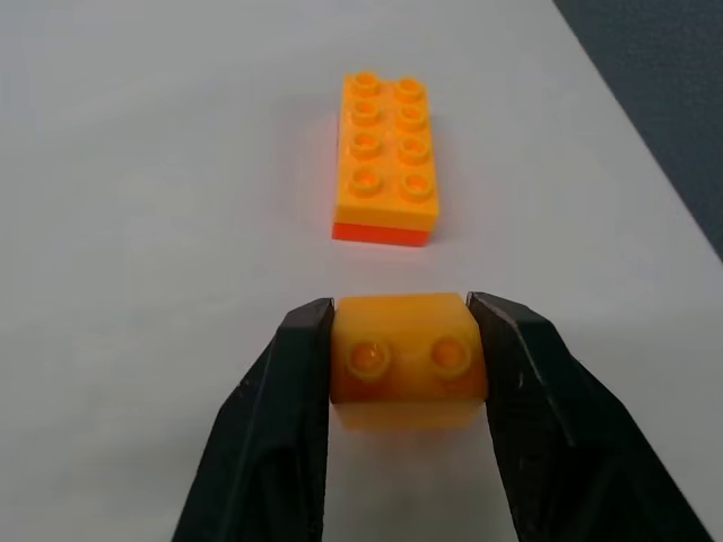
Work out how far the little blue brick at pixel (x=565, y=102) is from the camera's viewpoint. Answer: not visible
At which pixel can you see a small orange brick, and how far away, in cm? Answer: (x=406, y=361), 8 cm
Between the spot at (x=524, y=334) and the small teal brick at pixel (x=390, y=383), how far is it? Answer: small teal brick not visible
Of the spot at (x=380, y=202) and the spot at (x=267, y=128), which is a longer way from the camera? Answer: the spot at (x=267, y=128)
